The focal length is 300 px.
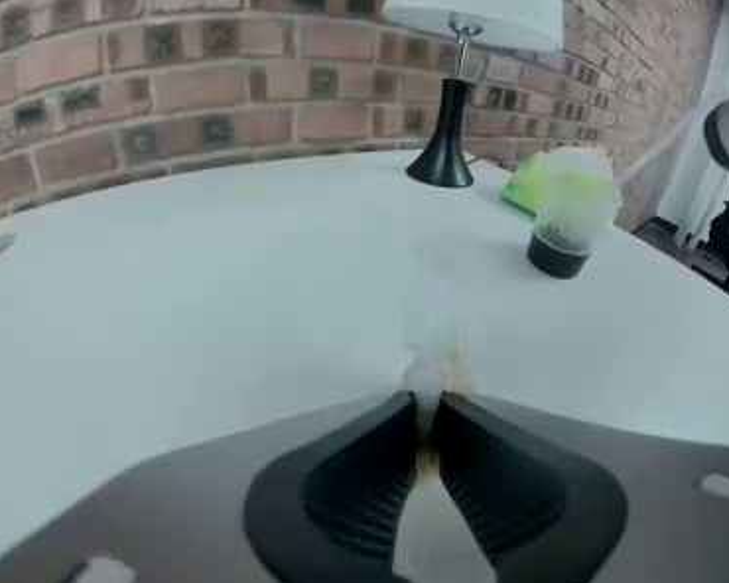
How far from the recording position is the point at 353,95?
1.275 feet

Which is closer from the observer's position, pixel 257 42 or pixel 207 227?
pixel 207 227

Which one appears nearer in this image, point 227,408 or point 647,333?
point 227,408

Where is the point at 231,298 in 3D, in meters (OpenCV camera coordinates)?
(-0.086, 0.006, 0.191)

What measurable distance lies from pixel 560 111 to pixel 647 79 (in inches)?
29.23

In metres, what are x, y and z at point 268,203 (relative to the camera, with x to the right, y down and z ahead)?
(-0.099, -0.087, 0.294)

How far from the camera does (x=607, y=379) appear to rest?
0.139 m

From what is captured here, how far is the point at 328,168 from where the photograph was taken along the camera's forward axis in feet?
1.236

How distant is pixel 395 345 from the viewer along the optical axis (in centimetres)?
16.6

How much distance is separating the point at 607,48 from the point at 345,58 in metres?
0.844

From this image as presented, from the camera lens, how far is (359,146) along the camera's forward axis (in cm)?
44.8

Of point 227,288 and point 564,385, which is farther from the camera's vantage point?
point 227,288

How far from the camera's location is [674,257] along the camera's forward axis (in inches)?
59.79

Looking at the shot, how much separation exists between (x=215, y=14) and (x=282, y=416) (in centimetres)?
41.7

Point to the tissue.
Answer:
(432, 367)

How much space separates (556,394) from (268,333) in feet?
0.531

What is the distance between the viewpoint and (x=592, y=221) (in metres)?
0.173

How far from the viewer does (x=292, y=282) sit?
0.672 ft
